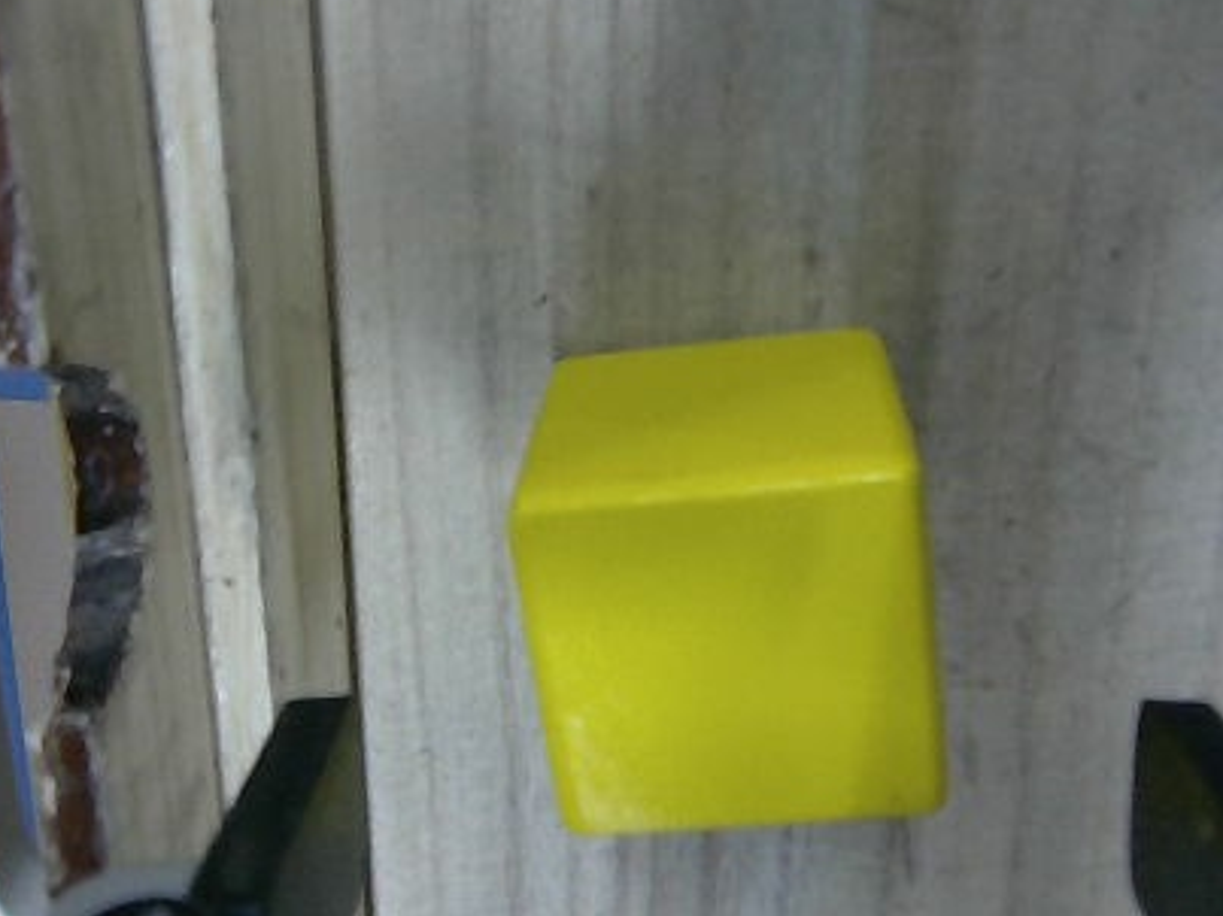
Seen from the camera, the block lies at a depth of 17.0 cm.
The block has a width of 4.9 cm.
